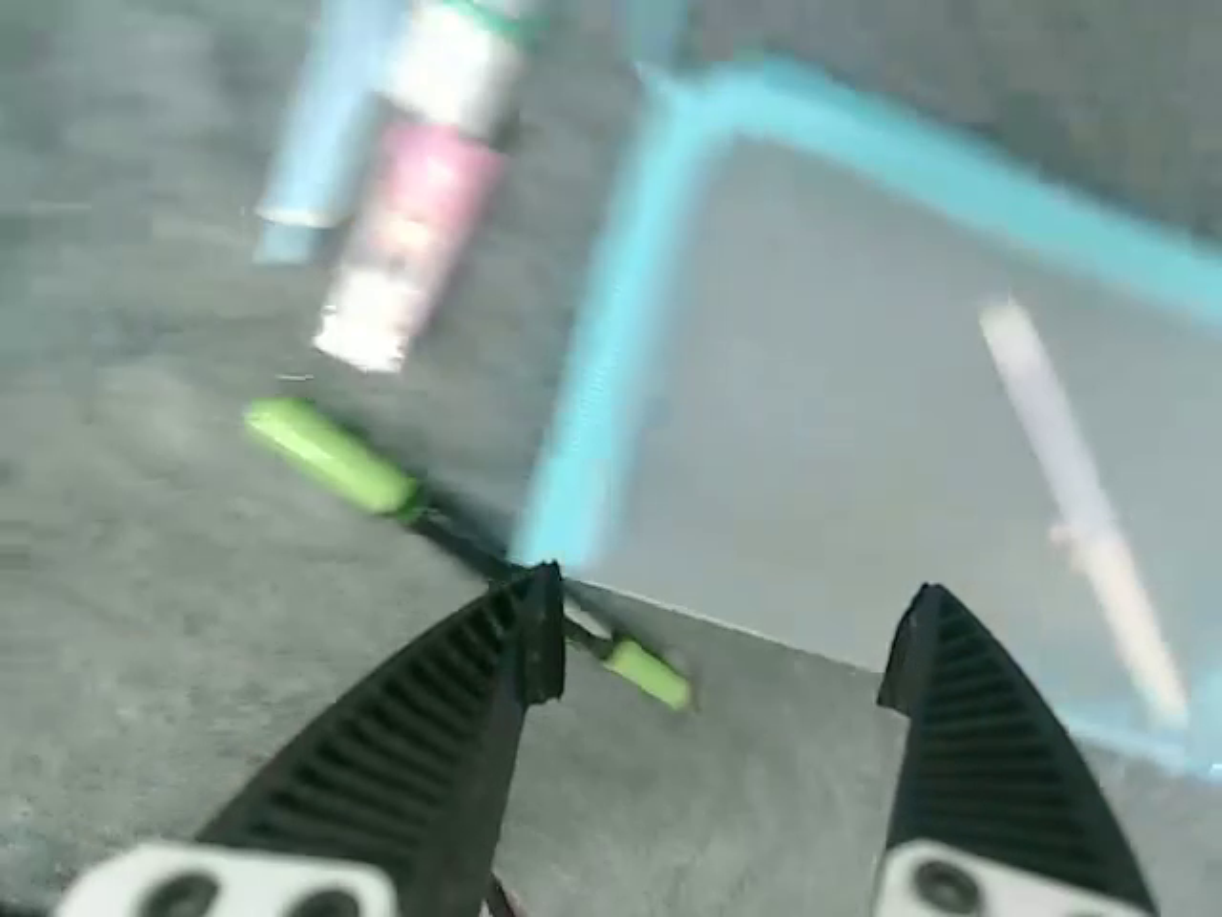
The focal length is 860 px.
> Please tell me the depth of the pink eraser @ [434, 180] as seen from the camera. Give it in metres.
0.189m.
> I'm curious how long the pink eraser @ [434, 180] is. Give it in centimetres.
6.1cm.
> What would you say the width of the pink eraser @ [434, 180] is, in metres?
0.023m.
